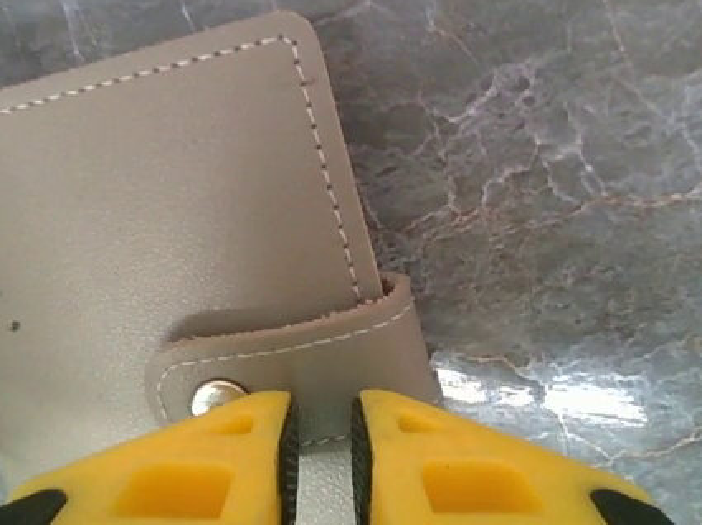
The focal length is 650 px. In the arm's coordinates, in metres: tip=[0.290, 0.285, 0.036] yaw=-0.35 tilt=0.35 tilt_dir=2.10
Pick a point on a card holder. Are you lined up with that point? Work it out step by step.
Card holder: at (119, 217)
Where the gripper would land: (330, 411)
Error right in the picture ≈ -0.033 m
Error up in the picture ≈ 0.026 m
Picture right, in the arm's axes = (cos(yaw), sin(yaw)) = (cos(-0.35), sin(-0.35)) = (0.939, -0.343)
Picture up, in the arm's axes = (-sin(yaw), cos(yaw)) = (0.343, 0.939)
Move = error right · picture right + error up · picture up = -0.033 · (0.939, -0.343) + 0.026 · (0.343, 0.939) = (-0.022, 0.036) m
Goal = tip + move = (0.290, 0.285) + (-0.022, 0.036) = (0.268, 0.321) m
Distance to move = √((-0.022)² + 0.036²) = 0.042 m
Lined up (within 0.02 m)? 0.042 ≥ 0.02, so no
